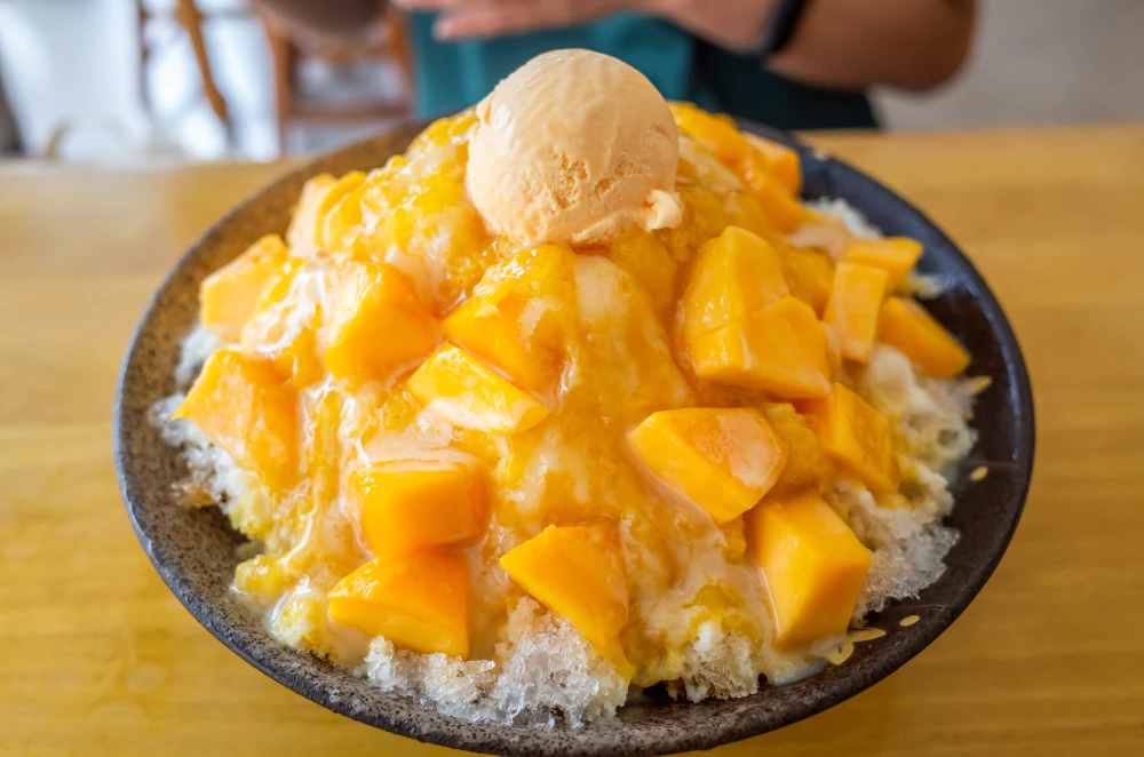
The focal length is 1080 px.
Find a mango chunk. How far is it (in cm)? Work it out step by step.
Pixel: (807, 567)
Edges: (791, 496), (823, 638)
Apparent size = sqrt((823 - 791)**2 + (638 - 496)**2) = 146 px
Real size ~ 3.5 cm
Distance = focal length * real size / apparent size = 1080 * 3.5 / 146 = 25.9 cm
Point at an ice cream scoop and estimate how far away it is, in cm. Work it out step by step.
Pixel: (573, 151)
Edges: (470, 158), (678, 146)
Apparent size = sqrt((678 - 470)**2 + (158 - 146)**2) = 208 px
Real size ~ 5.4 cm
Distance = focal length * real size / apparent size = 1080 * 5.4 / 208 = 28.0 cm
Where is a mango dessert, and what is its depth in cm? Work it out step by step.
Pixel: (572, 411)
Edges: (155, 411), (967, 411)
Apparent size = 967 - 155 = 812 px
Real size ~ 20.7 cm
Distance = focal length * real size / apparent size = 1080 * 20.7 / 812 = 27.5 cm
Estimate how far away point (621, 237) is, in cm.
28.2
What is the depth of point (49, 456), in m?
0.361
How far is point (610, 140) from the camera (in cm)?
27.6
